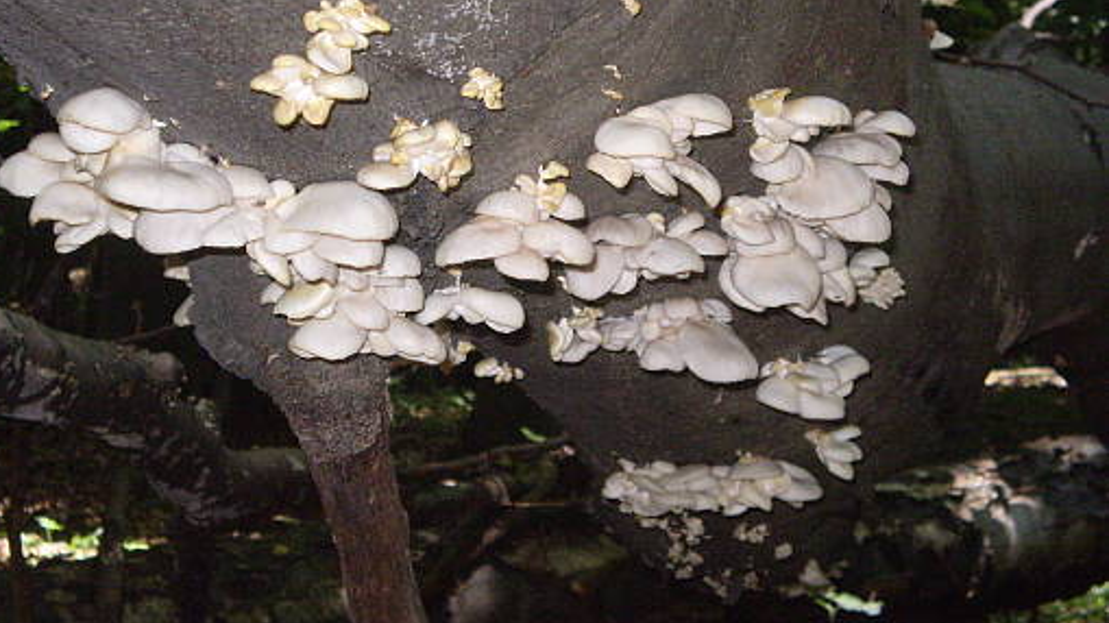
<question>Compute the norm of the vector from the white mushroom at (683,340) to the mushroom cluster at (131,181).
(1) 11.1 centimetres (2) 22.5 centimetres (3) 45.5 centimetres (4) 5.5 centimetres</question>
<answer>3</answer>
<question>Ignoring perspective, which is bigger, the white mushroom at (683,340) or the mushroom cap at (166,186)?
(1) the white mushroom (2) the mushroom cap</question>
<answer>1</answer>
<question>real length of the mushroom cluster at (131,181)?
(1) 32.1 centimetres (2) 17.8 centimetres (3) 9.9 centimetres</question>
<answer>2</answer>
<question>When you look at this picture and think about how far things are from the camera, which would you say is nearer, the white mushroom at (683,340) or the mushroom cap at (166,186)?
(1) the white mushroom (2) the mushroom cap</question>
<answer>2</answer>
